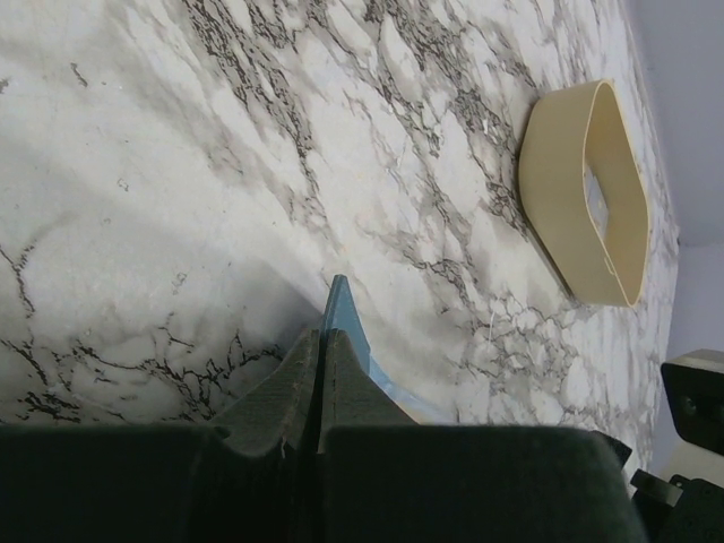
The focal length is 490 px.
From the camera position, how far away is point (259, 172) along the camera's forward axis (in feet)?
0.55

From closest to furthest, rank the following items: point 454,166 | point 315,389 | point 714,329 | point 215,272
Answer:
point 315,389 → point 215,272 → point 454,166 → point 714,329

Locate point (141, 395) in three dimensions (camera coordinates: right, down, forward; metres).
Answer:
(-0.063, 0.035, 0.137)

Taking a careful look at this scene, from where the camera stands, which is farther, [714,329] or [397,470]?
[714,329]

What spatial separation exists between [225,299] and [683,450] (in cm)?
22.9

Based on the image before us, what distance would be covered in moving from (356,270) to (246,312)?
58mm

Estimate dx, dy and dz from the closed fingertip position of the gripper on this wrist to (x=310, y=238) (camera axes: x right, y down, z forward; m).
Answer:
(-0.008, -0.033, 0.037)

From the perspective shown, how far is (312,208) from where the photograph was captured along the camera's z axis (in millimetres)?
185

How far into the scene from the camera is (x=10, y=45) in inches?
4.36

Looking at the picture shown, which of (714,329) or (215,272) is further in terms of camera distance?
(714,329)

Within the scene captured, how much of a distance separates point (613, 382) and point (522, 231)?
294 millimetres

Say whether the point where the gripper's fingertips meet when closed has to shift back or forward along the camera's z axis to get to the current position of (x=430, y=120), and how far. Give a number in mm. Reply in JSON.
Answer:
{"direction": "forward", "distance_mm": 95}

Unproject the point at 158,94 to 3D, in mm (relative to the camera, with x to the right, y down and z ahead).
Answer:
(-58, -51, 139)

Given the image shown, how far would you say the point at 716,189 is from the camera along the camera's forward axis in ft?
2.41

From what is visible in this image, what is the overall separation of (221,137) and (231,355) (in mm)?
70

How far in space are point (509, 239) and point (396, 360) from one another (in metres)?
0.13

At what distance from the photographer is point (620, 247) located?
43.4cm

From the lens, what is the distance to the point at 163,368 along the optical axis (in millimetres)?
142

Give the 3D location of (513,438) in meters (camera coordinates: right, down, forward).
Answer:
(0.010, 0.012, 0.034)

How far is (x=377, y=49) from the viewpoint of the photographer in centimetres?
21.2

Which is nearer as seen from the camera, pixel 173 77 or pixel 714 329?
pixel 173 77

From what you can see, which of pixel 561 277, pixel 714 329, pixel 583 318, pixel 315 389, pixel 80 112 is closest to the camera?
pixel 315 389

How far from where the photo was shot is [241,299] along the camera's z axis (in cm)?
16.2

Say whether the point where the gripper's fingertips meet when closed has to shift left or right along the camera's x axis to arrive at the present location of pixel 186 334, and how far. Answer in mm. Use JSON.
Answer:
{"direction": "left", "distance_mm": 42}

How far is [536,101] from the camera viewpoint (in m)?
0.34

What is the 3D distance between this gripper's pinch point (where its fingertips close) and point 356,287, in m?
0.06

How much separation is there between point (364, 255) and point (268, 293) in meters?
0.05
